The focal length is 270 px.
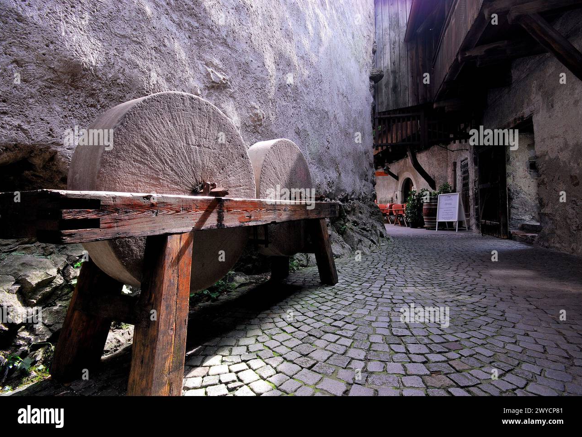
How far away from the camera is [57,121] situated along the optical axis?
1.84 metres

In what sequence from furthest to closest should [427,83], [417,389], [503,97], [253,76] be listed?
[427,83] → [503,97] → [253,76] → [417,389]

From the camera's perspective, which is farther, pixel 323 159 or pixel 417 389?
pixel 323 159

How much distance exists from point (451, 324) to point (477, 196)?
791 cm

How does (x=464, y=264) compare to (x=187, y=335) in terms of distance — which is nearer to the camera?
(x=187, y=335)

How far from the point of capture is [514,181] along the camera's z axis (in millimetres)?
6688

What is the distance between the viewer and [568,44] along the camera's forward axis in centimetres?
374

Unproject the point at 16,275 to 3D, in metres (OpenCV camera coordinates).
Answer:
(-1.71, 0.36, 1.68)

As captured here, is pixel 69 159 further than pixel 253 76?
No

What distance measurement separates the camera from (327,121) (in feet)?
18.3

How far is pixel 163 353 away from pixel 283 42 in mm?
4584

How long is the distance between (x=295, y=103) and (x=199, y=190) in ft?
11.3

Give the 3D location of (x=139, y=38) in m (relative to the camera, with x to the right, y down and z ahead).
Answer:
(-1.28, -1.51, 2.28)

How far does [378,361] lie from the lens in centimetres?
158

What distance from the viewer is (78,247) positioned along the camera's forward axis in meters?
2.04

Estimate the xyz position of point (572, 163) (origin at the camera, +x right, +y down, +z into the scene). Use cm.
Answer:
(457, -90, 441)

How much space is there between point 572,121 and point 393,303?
4647 millimetres

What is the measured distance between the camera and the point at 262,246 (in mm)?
2708

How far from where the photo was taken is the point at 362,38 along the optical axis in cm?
752

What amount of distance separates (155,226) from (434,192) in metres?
11.1

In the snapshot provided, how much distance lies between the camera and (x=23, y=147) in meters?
1.71

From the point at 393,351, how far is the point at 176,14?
134 inches

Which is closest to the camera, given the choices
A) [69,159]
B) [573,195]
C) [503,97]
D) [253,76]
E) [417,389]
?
[417,389]
